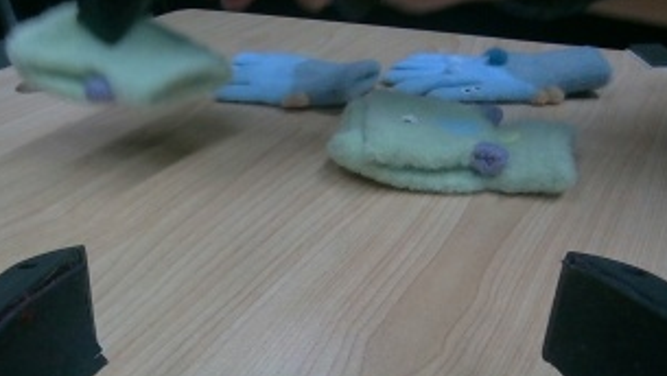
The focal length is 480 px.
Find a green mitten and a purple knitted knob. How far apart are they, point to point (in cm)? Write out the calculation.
Green mitten: at (420, 143), depth ~ 22.5 cm
Purple knitted knob: at (488, 154), depth ~ 21.8 cm
Gap in the image plane ~ 3.0 cm
Depth gap = 22.5 - 21.8 = 0.7 cm
Total distance = sqrt(gap in the image plane**2 + depth gap**2) = sqrt(3.0**2 + 0.7**2) = 3.1 cm
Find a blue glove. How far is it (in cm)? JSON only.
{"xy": [501, 75], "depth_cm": 31.0}
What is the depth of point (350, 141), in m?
0.23
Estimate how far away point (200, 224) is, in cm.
22.6
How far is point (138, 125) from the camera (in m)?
0.33
